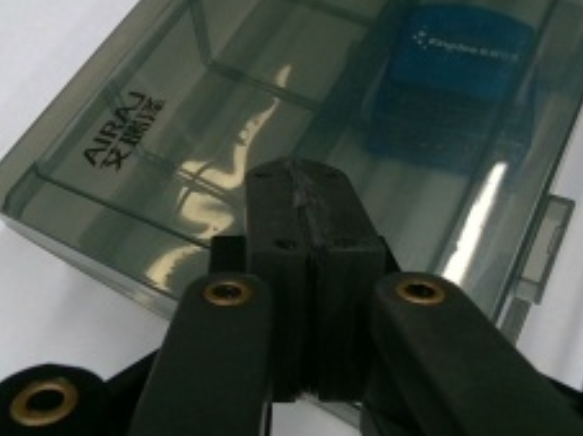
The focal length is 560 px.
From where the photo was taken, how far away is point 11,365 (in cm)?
17.3

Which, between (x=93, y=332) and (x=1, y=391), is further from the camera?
(x=93, y=332)

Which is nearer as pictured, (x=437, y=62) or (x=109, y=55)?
(x=109, y=55)

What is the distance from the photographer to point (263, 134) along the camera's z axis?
208 mm

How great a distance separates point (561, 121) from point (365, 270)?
0.116m

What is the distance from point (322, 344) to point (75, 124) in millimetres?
113

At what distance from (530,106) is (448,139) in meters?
0.031

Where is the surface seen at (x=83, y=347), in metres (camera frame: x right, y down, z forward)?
(-0.067, 0.042, 0.175)

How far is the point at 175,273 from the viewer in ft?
0.605

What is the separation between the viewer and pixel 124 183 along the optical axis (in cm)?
19.9

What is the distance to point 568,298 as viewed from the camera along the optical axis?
7.05 inches

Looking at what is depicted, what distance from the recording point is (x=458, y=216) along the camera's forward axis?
192mm

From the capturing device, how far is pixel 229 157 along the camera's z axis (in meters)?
0.204

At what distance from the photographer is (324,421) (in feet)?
0.540

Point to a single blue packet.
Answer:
[455,75]

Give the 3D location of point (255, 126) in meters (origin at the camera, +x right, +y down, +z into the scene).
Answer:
(-0.014, -0.034, 0.210)

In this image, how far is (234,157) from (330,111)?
4.0cm

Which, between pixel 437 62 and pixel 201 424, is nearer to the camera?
pixel 201 424
